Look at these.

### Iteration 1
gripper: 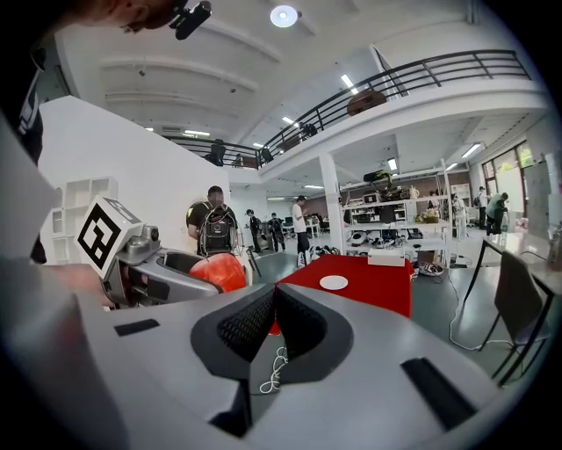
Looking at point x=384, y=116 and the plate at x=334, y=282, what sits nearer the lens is the plate at x=334, y=282.
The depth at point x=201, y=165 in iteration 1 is 1.84 m.
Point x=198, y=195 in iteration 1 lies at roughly 1.79 m from the camera.

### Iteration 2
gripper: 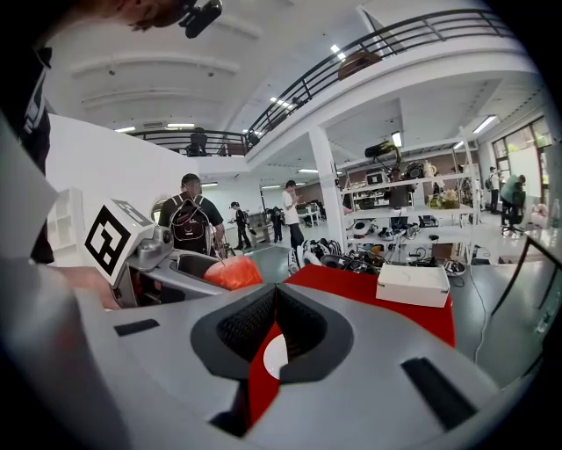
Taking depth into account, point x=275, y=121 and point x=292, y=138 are 1.20 m apart.
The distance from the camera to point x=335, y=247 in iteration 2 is 2.06 m.
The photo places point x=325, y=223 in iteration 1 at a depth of 7.29 m.
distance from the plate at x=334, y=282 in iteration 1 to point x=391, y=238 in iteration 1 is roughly 2.17 m
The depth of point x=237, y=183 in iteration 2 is 4.83 m.
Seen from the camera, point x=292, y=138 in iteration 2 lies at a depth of 2.37 m.
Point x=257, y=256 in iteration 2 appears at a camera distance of 3.35 m.
